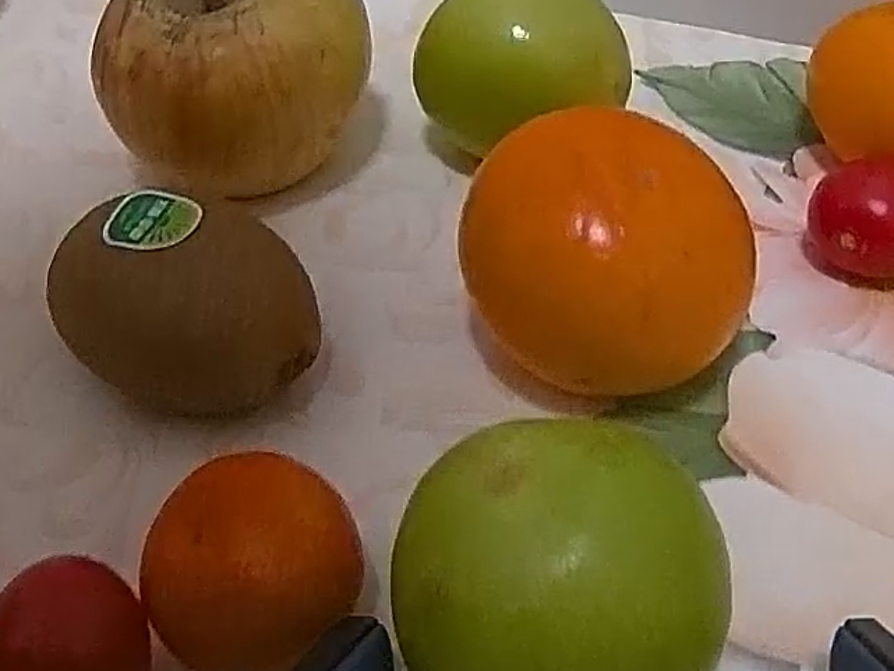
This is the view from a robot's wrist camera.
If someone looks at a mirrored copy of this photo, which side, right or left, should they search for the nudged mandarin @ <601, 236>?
left
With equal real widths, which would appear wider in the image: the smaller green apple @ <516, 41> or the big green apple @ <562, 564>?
the big green apple
